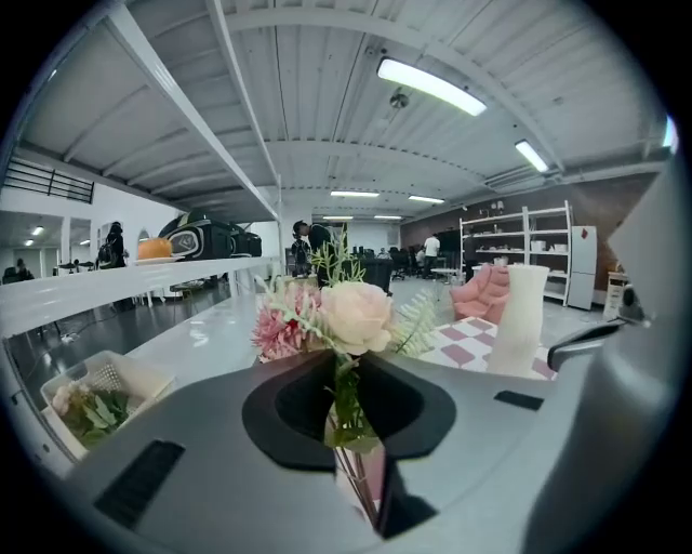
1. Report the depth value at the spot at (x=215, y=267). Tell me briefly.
Close to 1.5 feet.
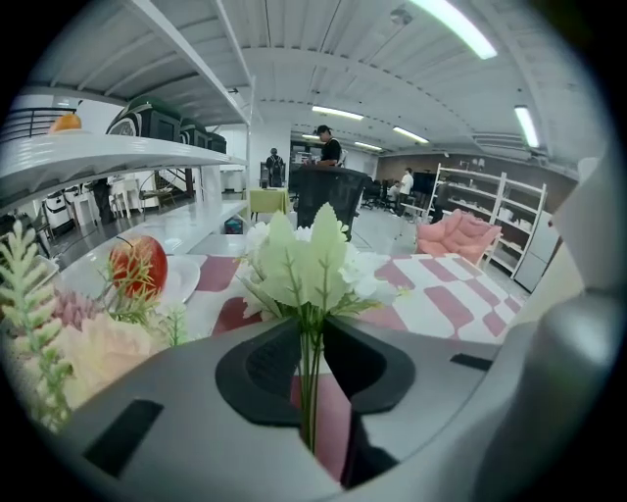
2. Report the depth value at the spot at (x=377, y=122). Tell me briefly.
Close to 11.2 feet.
